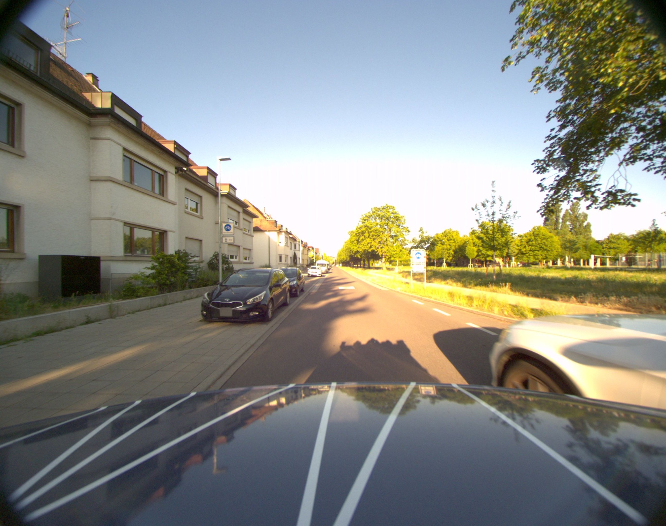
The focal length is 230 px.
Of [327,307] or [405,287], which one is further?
[405,287]

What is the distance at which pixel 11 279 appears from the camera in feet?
21.8

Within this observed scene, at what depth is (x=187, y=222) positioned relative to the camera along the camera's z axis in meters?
14.5

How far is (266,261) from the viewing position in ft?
121

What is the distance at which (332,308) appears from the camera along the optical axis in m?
8.78

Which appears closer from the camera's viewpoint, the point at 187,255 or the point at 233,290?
the point at 233,290

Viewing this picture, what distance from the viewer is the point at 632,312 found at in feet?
20.2

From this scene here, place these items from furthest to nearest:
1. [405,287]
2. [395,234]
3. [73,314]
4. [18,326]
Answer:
1. [395,234]
2. [405,287]
3. [73,314]
4. [18,326]

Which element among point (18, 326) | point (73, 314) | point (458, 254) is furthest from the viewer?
point (458, 254)

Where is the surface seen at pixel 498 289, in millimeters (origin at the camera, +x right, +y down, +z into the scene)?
(7840, 1130, 11200)

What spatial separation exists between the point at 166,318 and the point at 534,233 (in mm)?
67326

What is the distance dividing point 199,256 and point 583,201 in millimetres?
18617

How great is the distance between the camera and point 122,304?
7240mm

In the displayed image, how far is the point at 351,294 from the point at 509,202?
10248 millimetres

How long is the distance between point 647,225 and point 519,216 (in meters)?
27.3

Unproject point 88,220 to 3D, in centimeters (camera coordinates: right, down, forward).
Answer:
(-915, -167, 869)

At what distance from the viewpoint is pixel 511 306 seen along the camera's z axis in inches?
279

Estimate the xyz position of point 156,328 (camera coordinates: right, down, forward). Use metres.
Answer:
(-4.49, 1.60, 5.91)

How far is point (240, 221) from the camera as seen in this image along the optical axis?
2098 cm

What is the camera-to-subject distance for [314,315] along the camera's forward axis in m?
8.04

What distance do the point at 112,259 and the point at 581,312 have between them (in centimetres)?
1552

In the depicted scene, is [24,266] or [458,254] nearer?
[24,266]

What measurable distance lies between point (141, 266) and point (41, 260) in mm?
3259
